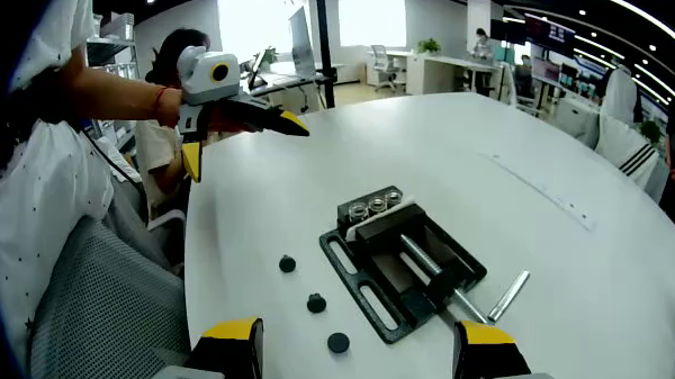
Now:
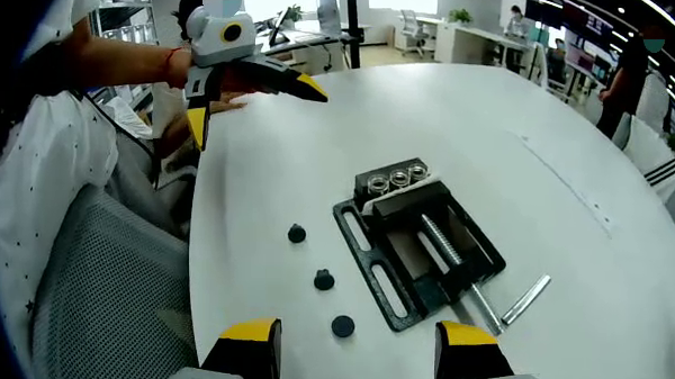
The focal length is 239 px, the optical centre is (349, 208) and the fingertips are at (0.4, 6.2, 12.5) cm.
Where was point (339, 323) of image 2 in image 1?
[334, 340]
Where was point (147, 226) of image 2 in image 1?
[144, 261]
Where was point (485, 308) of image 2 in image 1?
[470, 310]
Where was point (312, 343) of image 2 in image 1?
[310, 361]
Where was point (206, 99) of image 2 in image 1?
[198, 135]
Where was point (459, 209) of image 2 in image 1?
[436, 228]
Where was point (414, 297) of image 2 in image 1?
[402, 309]
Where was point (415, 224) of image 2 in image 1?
[397, 246]
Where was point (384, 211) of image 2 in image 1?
[366, 235]
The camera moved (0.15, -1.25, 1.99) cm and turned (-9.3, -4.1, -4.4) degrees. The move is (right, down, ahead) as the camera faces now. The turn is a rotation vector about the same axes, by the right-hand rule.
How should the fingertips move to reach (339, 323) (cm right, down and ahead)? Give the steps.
Match in image 1: (334, 340)
Lens distortion: too large to triangulate
Depth ≈ 17.9 cm
Right of the camera ≈ -0.8 cm
Down from the camera ≈ 9.4 cm
Offset = (right, down, depth) - fingertips = (-0.8, 9.4, 17.9) - (0.4, 6.2, 12.5) = (-1.2, 3.2, 5.4) cm
Between the fingers? no
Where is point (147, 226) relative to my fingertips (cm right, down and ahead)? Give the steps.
Match in image 1: (144, 261)
Lens distortion: too large to triangulate
Depth ≈ 20.3 cm
Right of the camera ≈ -23.3 cm
Down from the camera ≈ 2.1 cm
Offset = (right, down, depth) - fingertips = (-23.3, 2.1, 20.3) - (0.4, 6.2, 12.5) = (-23.7, -4.1, 7.8) cm
Between the fingers? no
